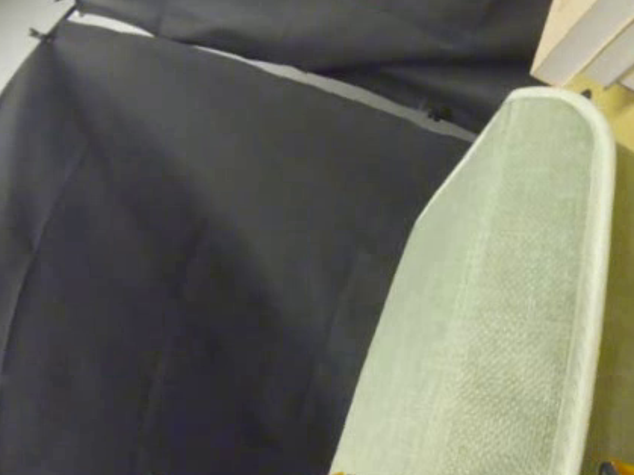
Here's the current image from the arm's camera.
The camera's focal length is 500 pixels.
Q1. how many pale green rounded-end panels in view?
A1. There is one pale green panel with a rounded end.

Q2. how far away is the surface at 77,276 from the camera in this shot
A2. about 1175 mm

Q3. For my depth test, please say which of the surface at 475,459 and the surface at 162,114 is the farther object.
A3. the surface at 162,114

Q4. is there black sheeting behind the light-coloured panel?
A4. Yes, there is.

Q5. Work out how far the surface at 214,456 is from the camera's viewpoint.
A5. about 1084 mm

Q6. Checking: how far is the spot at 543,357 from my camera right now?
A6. about 137 mm

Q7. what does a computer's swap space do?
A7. It lets the system move memory pages to disk when RAM runs low.

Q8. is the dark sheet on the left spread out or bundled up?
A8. It's spread out, with a few creases.

